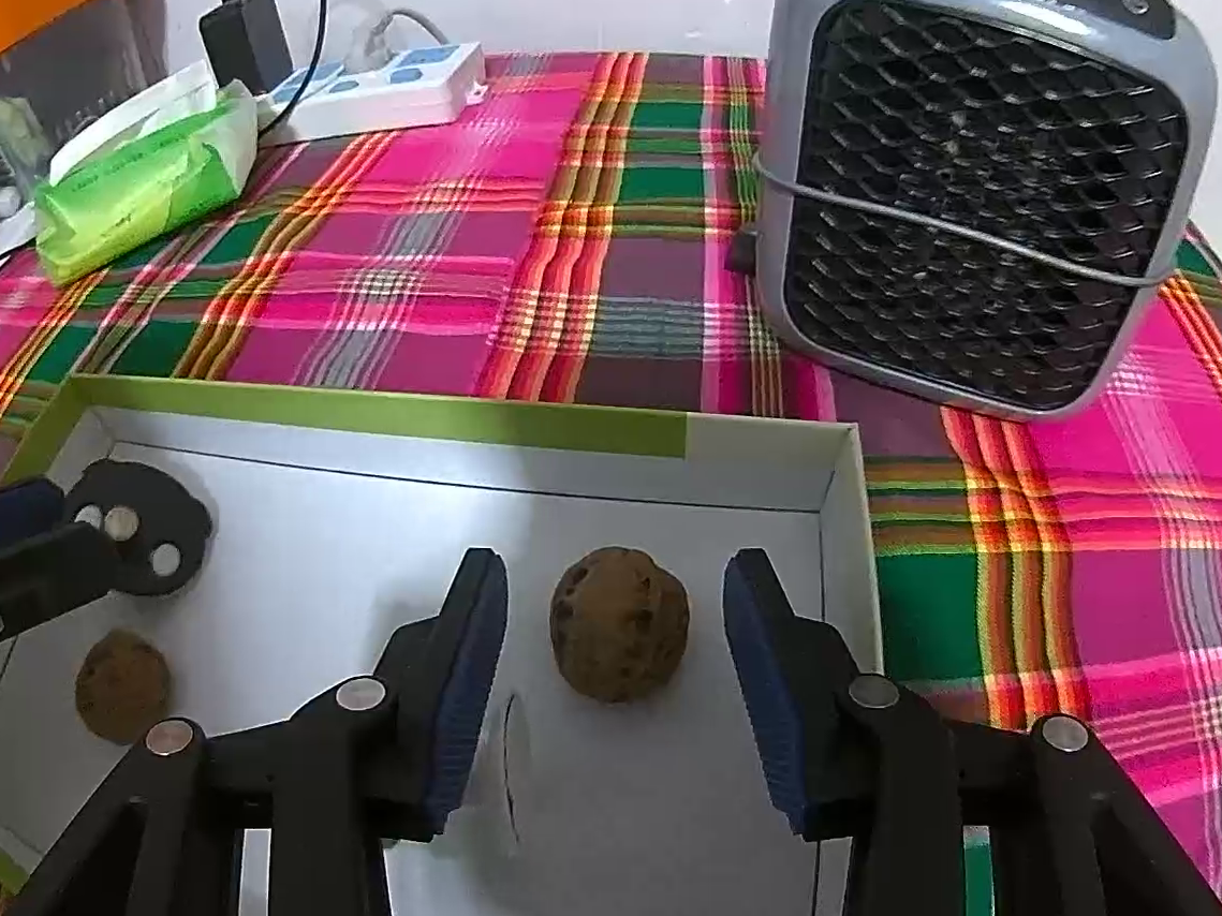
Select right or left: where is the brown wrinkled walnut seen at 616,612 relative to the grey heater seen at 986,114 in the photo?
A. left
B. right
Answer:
A
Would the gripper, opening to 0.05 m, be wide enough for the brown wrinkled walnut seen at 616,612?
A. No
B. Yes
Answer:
B
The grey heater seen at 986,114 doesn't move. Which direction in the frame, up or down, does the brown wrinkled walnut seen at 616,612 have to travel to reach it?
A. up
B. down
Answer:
A
